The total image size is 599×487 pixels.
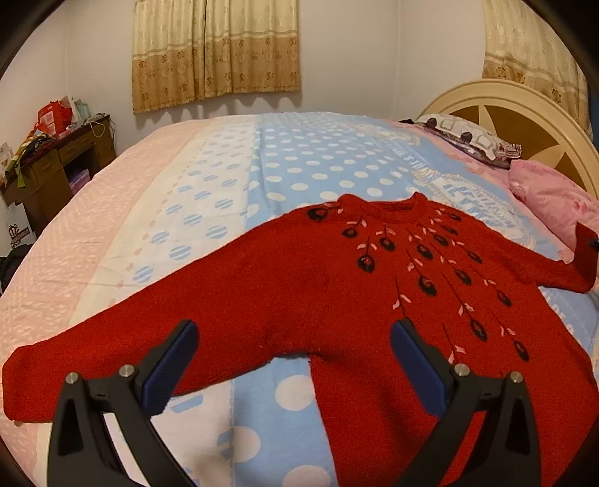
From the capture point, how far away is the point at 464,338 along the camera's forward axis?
16.3 cm

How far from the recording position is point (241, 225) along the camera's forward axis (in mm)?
306

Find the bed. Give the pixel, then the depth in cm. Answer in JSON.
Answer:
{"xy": [210, 194], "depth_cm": 36.9}

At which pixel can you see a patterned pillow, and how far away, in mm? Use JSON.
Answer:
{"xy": [464, 138], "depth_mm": 780}

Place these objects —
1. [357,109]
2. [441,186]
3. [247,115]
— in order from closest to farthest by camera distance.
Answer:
[441,186], [247,115], [357,109]

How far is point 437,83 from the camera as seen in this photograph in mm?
1095

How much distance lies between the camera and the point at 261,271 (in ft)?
0.769

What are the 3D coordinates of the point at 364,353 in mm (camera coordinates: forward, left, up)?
(162, -57, -77)

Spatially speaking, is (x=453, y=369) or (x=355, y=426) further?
(x=355, y=426)

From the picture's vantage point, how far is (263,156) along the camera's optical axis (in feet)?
1.652

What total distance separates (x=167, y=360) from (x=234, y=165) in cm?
45.4

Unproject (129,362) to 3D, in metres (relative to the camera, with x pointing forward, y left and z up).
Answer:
(0.147, 0.144, -0.094)

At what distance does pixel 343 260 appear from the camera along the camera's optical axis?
9.88 inches

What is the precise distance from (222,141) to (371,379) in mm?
681

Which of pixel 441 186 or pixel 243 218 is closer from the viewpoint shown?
pixel 243 218

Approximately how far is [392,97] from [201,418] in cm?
255.2

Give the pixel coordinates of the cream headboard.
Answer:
[516, 109]

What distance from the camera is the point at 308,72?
1.527m

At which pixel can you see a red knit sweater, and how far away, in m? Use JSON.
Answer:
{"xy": [299, 285], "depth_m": 0.221}

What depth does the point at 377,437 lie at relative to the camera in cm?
11.1

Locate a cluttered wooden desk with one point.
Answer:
[52,169]

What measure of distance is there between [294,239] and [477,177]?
0.708m
